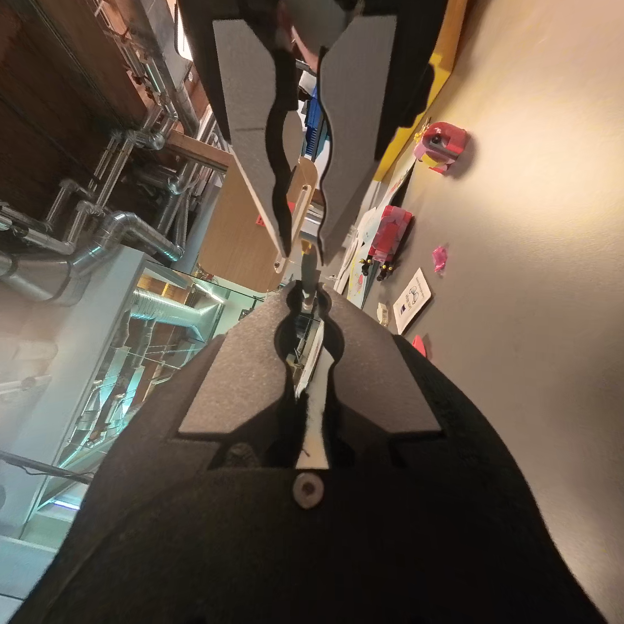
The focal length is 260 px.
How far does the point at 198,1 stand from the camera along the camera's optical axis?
9.4cm

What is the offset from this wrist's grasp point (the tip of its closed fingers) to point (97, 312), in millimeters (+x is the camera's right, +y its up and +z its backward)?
(-2216, -17, -2546)

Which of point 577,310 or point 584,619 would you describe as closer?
point 584,619

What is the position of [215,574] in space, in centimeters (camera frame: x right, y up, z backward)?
(-1.5, -4.0, -4.0)

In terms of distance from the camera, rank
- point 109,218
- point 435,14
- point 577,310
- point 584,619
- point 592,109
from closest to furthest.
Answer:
1. point 584,619
2. point 435,14
3. point 577,310
4. point 592,109
5. point 109,218

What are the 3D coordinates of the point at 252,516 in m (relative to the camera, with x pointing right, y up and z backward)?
(-0.011, -0.036, -0.047)

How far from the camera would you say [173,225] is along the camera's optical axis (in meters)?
3.728

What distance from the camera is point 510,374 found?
0.407 ft

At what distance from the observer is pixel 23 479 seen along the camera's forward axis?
8.112 feet

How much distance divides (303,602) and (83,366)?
3.515 metres

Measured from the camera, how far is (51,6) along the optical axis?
178.5 cm

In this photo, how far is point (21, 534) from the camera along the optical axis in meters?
2.461

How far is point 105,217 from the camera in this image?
259.3 centimetres

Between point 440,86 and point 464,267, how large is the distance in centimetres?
40.1

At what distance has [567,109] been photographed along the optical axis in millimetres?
148

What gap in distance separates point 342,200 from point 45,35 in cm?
351.7

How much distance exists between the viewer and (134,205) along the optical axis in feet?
11.069

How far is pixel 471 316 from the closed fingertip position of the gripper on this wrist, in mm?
102

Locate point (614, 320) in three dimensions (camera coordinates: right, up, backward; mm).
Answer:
(107, -3, -92)

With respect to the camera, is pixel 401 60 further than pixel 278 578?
Yes

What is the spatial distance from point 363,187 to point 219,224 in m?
0.629

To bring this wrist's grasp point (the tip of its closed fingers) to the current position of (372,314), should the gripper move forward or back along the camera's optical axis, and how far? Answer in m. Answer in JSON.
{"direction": "forward", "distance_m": 0.195}

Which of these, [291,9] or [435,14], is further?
[291,9]

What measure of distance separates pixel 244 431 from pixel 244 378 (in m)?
0.017

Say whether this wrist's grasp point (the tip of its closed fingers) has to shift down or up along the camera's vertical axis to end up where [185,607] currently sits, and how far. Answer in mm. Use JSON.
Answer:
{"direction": "down", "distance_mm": 58}

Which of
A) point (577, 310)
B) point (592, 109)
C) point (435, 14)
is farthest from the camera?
point (592, 109)

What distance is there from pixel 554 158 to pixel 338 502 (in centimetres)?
20.2
